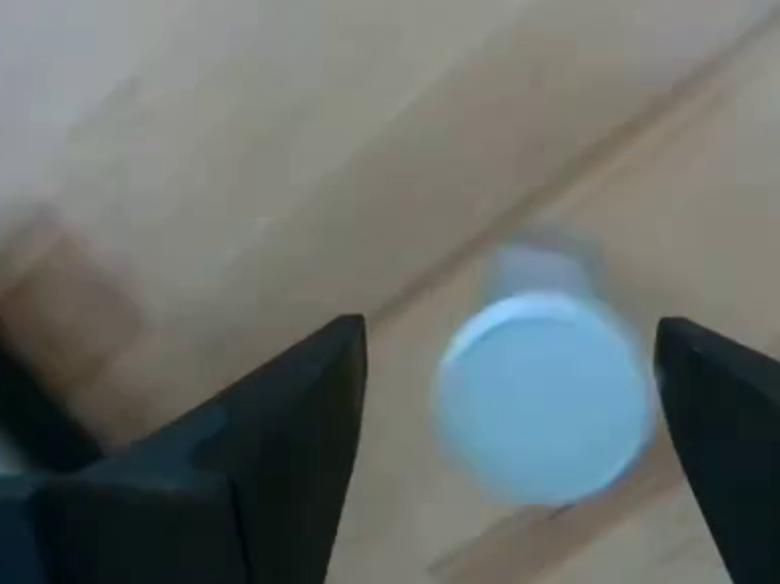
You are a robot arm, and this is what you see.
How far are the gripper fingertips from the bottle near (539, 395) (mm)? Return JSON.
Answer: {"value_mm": 23}
